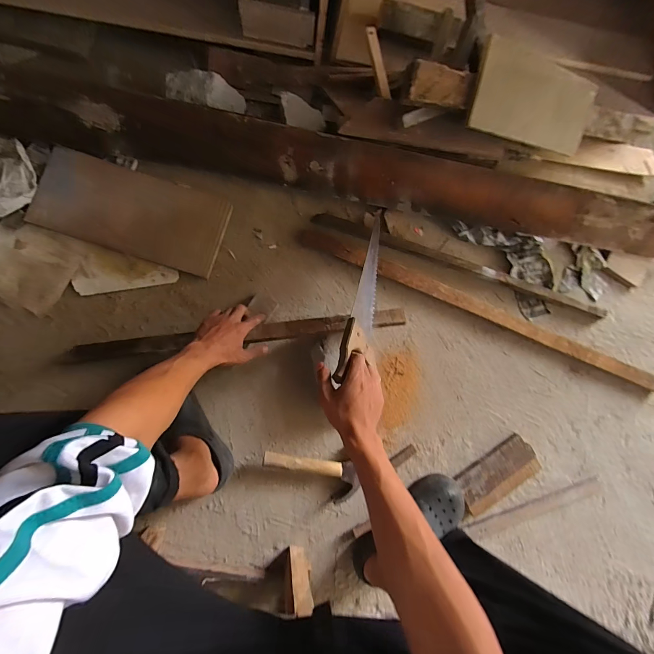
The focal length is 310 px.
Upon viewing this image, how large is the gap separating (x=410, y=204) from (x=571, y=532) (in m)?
0.881

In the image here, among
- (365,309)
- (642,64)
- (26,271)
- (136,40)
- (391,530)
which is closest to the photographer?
(391,530)

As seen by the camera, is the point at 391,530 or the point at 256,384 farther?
the point at 256,384

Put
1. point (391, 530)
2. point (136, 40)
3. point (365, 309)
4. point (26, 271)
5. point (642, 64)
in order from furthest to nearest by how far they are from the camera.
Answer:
point (642, 64), point (136, 40), point (26, 271), point (365, 309), point (391, 530)

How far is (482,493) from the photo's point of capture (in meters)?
0.713

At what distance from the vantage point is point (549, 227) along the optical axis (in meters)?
0.774

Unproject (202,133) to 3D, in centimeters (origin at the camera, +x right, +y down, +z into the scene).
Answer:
(-26.0, -40.4, 65.5)

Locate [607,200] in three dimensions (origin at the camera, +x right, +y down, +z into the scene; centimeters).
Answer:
(63.4, -28.6, 70.8)

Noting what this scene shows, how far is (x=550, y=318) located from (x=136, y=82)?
1130 mm

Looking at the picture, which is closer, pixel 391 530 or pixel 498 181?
pixel 391 530

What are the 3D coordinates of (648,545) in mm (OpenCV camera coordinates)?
(801, 544, 780)

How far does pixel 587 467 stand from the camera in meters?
0.763

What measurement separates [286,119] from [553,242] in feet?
2.365

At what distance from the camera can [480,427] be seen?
29.27 inches

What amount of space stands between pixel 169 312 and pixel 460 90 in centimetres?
73.0

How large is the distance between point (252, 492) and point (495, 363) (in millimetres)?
639

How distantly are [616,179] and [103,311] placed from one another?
1.258 metres

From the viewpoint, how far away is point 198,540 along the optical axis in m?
0.635

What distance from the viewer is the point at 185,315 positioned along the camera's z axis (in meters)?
0.675

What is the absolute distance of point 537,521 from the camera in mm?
749

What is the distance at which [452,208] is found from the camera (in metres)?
0.745

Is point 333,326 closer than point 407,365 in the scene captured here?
Yes

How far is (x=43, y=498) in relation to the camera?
20.4cm
